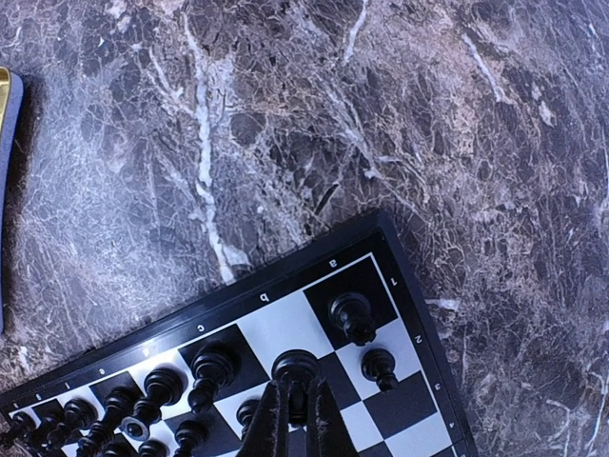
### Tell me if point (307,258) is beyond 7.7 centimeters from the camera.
Yes.

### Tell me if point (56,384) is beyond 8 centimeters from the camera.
Yes.

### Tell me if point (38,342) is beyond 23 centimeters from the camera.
No.

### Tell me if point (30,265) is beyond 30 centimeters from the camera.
No.

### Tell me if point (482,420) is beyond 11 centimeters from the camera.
Yes.

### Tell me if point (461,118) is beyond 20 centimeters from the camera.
No.

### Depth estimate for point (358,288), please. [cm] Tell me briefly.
Along the camera's viewing axis, point (358,288) is 13.4 centimeters out.

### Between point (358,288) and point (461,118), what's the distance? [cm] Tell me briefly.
Measured in 3D, the distance from point (358,288) to point (461,118) is 10.1 centimeters.

